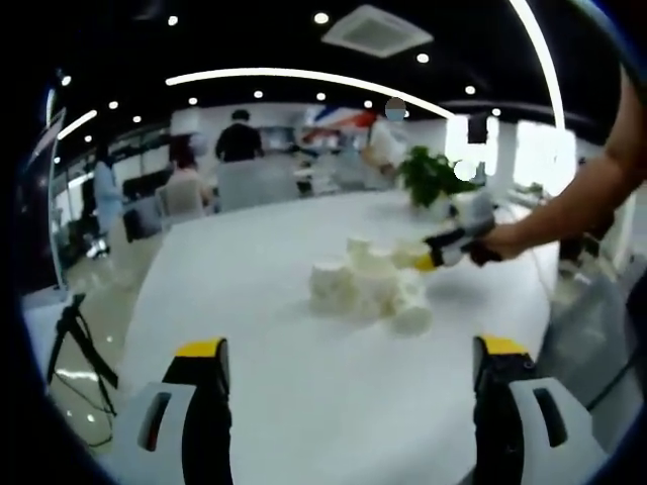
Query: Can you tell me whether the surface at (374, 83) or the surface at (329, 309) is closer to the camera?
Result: The surface at (329, 309).
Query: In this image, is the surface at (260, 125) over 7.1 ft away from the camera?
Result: Yes.
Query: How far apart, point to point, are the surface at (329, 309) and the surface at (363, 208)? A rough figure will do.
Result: Around 2 ft.
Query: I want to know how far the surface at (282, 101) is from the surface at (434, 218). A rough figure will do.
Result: Around 17 ft.
